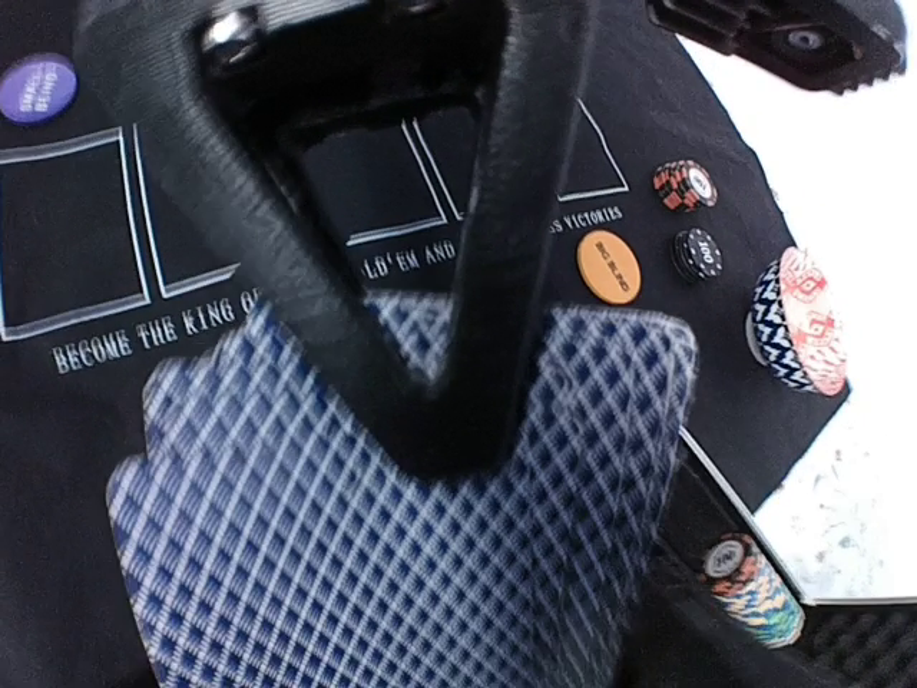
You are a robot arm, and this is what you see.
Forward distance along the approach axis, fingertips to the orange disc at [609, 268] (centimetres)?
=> Approximately 22.0 cm.
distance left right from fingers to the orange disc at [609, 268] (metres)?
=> My estimate is 0.092 m right.
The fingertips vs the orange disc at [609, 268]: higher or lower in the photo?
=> In the photo, the fingertips appear lower than the orange disc at [609, 268].
